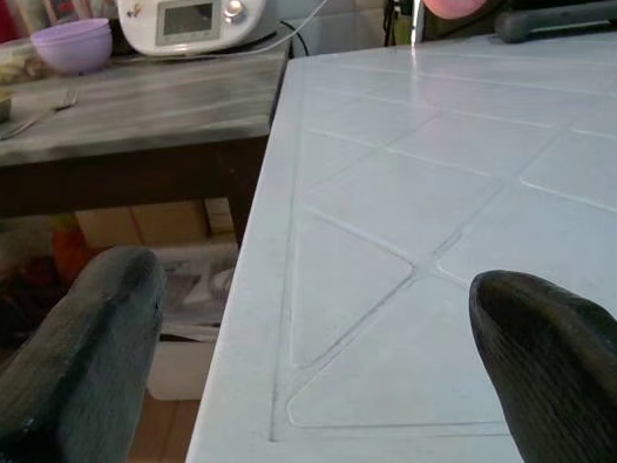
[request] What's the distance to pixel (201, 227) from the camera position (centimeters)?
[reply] Pixel (201, 227) sits about 113.0 cm away.
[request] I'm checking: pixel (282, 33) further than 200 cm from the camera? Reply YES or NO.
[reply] NO
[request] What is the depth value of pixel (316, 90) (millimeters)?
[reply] It's 592 mm away.
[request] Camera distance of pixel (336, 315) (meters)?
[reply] Close to 0.212 m.
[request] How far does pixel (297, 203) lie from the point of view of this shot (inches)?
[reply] Maybe 12.6 in.
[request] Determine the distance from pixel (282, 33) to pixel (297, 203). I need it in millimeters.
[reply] About 787 mm apart.
